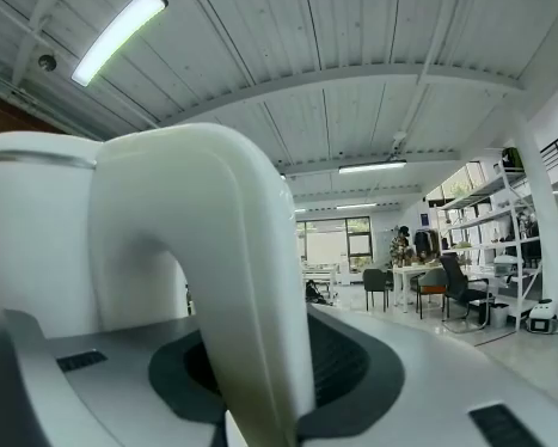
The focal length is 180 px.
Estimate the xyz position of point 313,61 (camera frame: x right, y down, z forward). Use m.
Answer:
(0.348, -1.625, 1.417)

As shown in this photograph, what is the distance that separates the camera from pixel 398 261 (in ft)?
10.72

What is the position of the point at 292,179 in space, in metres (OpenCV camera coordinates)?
(0.321, -1.068, 4.340)

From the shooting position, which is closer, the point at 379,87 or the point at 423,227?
the point at 379,87

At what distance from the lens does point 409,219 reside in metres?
5.03

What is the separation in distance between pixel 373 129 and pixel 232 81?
213.0 centimetres

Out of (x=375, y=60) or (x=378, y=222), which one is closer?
(x=375, y=60)

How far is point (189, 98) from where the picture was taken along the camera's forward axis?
1.83 meters

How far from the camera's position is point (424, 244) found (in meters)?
5.00

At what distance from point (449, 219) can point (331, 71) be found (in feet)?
16.32

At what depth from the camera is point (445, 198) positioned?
14.827 feet

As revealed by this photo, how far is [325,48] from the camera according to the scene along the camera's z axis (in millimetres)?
1261

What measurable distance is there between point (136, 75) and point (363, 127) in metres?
3.07

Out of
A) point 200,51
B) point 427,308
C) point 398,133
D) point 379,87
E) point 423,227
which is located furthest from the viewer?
point 423,227

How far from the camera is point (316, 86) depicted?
1.53m

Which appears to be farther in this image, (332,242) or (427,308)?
(332,242)

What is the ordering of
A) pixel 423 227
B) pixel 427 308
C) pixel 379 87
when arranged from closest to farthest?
pixel 379 87, pixel 427 308, pixel 423 227

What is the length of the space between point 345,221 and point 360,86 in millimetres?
4384

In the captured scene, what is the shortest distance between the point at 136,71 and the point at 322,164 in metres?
3.25

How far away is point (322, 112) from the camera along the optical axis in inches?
85.63

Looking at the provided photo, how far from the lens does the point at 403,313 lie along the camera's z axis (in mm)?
2638

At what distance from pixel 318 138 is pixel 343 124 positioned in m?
0.47

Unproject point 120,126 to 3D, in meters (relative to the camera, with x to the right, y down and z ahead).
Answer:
(-2.470, -1.468, 2.041)
